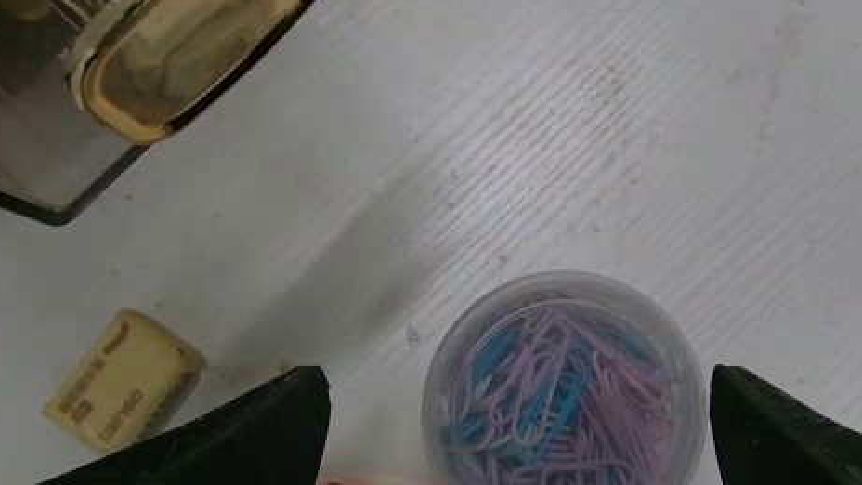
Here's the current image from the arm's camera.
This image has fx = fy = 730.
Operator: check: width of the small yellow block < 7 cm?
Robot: Yes
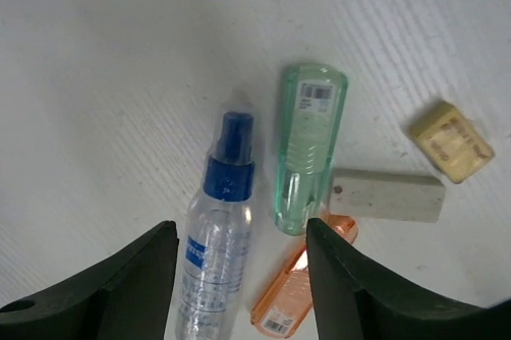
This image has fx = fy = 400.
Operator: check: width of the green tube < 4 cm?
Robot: Yes
